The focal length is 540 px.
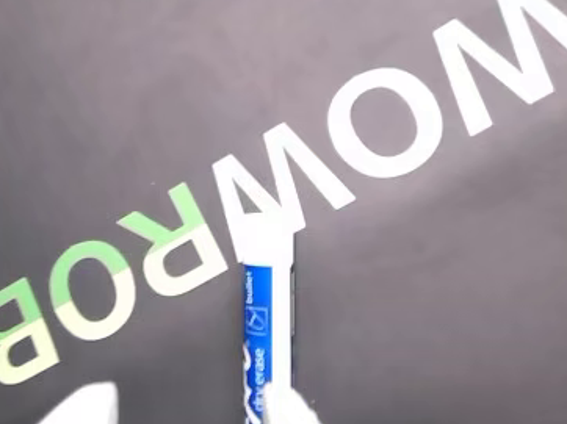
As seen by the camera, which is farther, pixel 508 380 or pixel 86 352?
pixel 86 352

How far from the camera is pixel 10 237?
0.233 meters

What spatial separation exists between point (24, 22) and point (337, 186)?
0.525 ft

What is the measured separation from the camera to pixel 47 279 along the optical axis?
229 millimetres

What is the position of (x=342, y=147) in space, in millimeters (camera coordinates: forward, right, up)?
(206, 22, 24)

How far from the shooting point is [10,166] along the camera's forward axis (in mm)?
233

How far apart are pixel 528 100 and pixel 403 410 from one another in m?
0.115

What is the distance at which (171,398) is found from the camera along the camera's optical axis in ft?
0.717

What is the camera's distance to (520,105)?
0.636 feet

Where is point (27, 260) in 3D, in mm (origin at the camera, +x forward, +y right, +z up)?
(231, -111, -21)

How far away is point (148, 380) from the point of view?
0.220m

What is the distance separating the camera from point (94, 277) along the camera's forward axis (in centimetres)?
22.5

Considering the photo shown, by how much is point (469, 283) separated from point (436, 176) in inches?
1.51

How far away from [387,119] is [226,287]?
8.8 centimetres

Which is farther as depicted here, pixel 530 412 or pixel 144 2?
pixel 144 2

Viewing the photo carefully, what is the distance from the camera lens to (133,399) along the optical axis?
22.2cm
